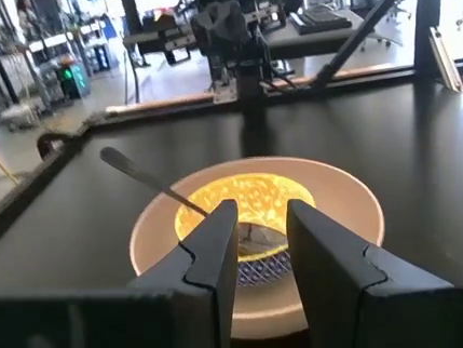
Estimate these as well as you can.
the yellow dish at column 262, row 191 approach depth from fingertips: 8.3 in
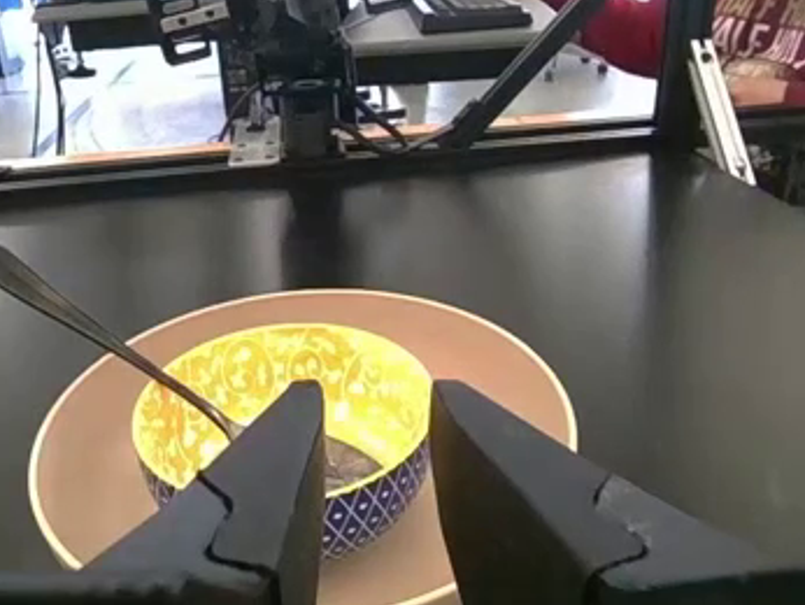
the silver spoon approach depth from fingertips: 6.8 in
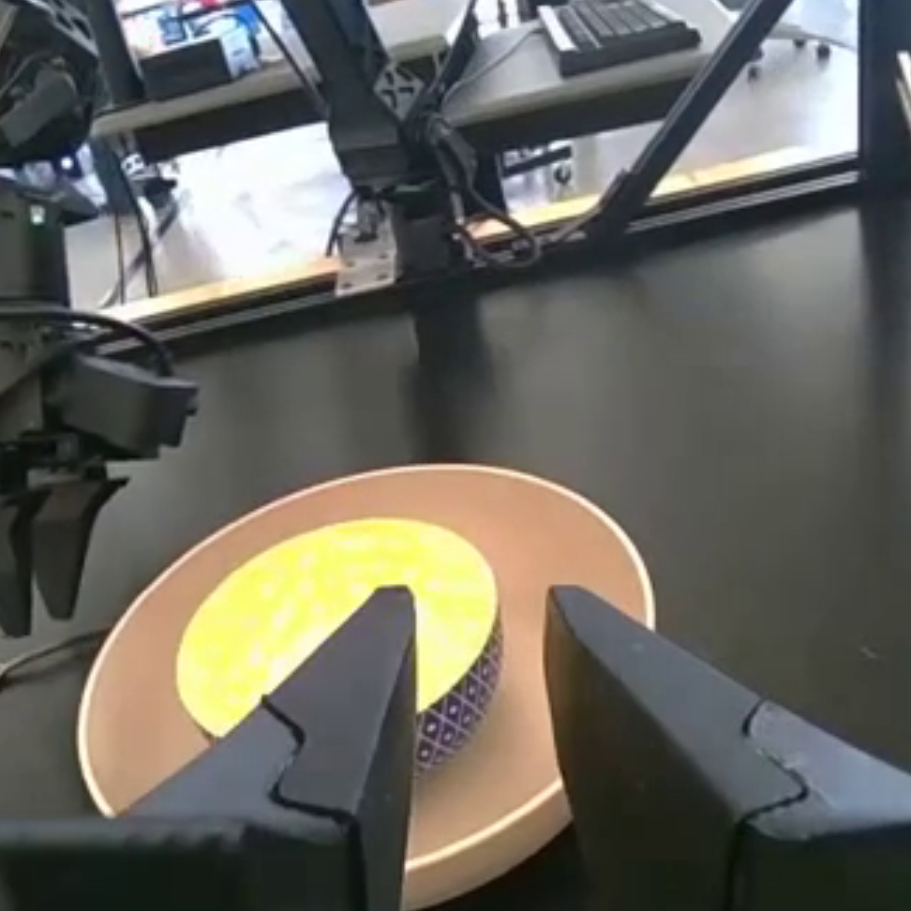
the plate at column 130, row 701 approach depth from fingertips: 7.9 in
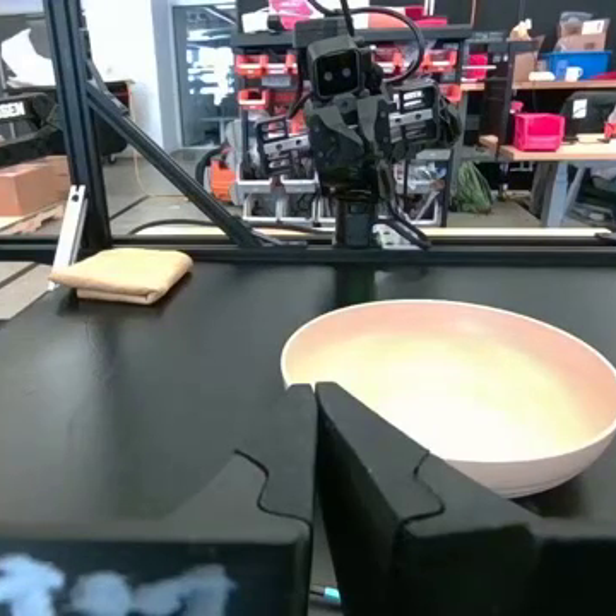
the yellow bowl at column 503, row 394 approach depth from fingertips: 10.2 in
